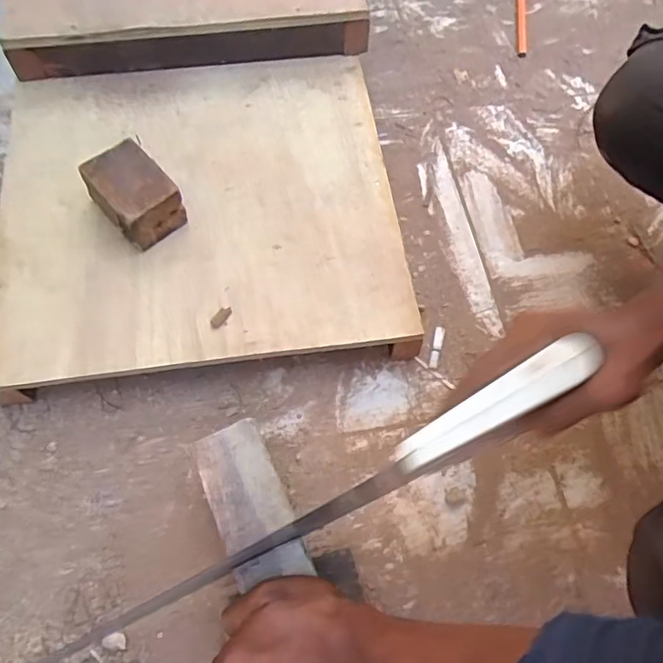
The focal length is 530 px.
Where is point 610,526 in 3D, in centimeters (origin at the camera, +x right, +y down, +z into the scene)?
(25.9, 18.2, 49.1)

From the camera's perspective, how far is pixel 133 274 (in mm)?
516

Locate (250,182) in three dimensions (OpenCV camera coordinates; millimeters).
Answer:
(-86, -159, 565)

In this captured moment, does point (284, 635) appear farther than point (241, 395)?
No

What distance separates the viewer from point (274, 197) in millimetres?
558

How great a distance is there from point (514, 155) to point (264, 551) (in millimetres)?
549

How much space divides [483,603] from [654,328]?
0.283 m

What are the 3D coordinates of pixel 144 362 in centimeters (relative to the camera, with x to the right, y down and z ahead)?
(-16.9, 2.8, 47.9)

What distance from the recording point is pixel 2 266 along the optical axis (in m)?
0.511

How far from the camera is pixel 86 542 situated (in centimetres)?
46.8

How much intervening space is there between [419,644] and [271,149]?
1.603ft

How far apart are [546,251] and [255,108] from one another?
1.225ft

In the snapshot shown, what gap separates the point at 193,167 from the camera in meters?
0.570

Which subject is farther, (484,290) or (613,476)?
(484,290)

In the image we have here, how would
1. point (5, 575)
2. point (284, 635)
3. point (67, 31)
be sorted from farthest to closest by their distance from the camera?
point (67, 31)
point (5, 575)
point (284, 635)

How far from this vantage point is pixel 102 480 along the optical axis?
48.8 centimetres

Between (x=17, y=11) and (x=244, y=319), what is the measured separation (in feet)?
1.431

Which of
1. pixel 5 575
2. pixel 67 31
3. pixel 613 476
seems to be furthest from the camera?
pixel 67 31

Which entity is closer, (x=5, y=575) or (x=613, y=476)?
(x=5, y=575)

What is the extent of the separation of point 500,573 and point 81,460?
397 millimetres

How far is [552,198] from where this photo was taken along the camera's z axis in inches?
25.17

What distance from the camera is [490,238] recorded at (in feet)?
2.007

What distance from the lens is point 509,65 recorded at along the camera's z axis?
2.382 ft
